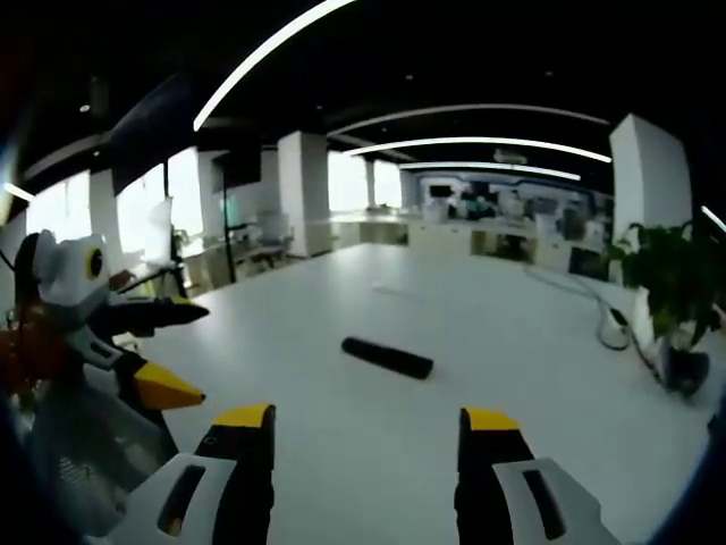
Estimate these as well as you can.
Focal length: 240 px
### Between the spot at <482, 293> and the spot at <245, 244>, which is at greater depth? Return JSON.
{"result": "spot at <245, 244>"}

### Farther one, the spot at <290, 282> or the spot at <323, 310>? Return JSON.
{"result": "spot at <290, 282>"}

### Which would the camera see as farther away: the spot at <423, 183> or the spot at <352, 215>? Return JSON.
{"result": "spot at <423, 183>"}

